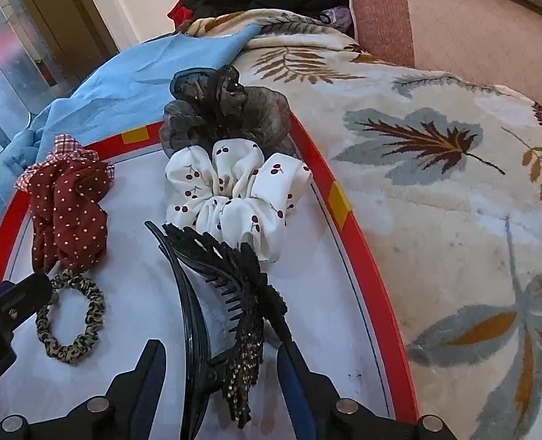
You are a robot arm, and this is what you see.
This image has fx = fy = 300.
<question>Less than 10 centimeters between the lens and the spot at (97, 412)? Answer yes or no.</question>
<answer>yes</answer>
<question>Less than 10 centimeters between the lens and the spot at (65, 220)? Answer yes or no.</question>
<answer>no</answer>
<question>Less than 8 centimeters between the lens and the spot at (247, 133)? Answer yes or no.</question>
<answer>no</answer>
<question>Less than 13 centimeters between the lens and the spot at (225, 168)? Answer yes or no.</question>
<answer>no</answer>
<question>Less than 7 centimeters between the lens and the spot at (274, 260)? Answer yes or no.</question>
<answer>no</answer>
